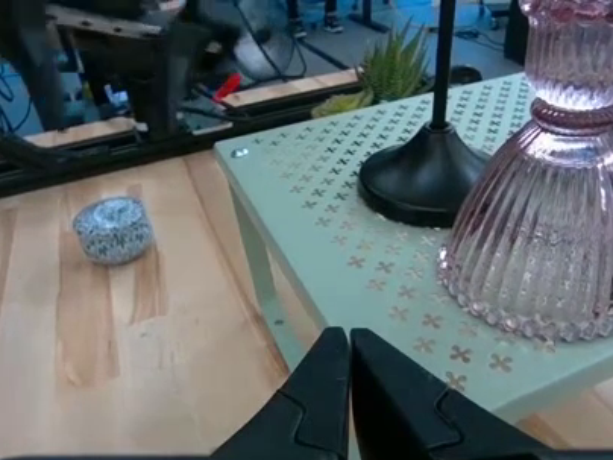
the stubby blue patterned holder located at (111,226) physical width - 6.0 cm
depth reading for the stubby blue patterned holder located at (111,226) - 41.4 cm
